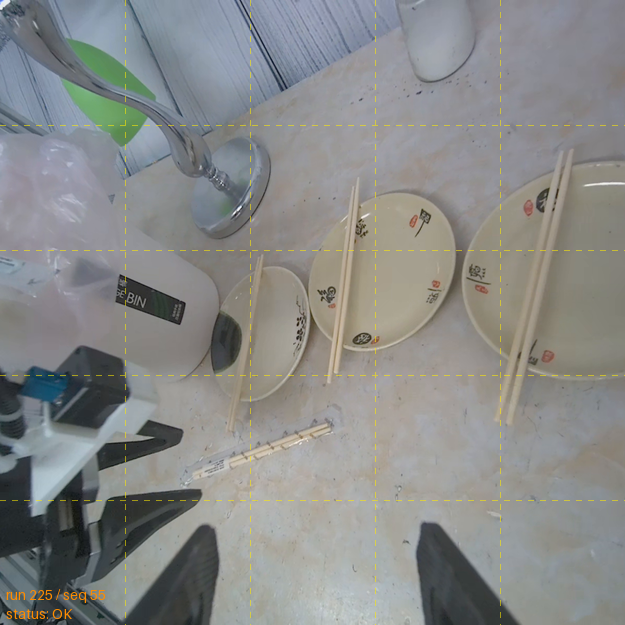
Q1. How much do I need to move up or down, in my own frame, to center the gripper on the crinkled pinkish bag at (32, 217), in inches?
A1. up by 1.6

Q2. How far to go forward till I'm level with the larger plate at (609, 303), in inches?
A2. 6.3

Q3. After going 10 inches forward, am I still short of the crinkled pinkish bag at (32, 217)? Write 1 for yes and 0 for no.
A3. 0

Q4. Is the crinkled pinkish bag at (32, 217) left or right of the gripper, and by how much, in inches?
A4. left by 8.8

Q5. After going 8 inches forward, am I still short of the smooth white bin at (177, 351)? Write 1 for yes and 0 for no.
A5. 1

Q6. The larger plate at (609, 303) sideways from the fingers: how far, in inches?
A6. right by 7.7

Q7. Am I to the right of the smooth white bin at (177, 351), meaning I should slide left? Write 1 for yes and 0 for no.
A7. 1

